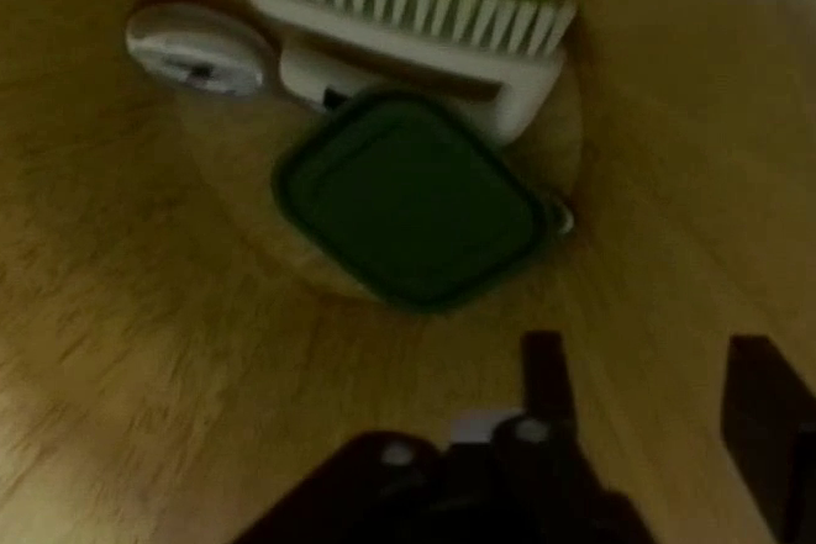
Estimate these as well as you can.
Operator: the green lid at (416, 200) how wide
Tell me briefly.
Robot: Probably around 8.9 cm.
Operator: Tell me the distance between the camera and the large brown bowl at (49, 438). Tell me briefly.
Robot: 31.2 cm from the camera.
